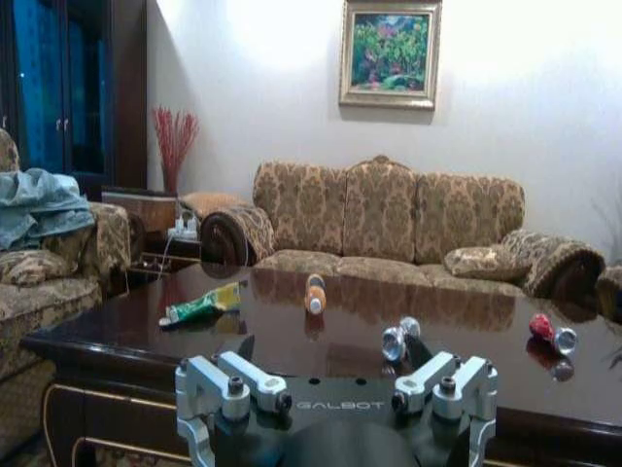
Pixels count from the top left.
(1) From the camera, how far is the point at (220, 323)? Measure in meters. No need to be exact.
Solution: About 0.85 meters.
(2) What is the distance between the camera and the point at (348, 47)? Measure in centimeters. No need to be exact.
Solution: About 262 centimeters.
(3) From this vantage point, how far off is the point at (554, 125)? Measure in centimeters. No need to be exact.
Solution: About 244 centimeters.
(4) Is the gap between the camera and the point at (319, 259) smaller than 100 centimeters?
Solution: No.
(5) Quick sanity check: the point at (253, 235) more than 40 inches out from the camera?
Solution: Yes.
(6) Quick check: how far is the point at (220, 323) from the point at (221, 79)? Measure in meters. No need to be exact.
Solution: About 2.36 meters.
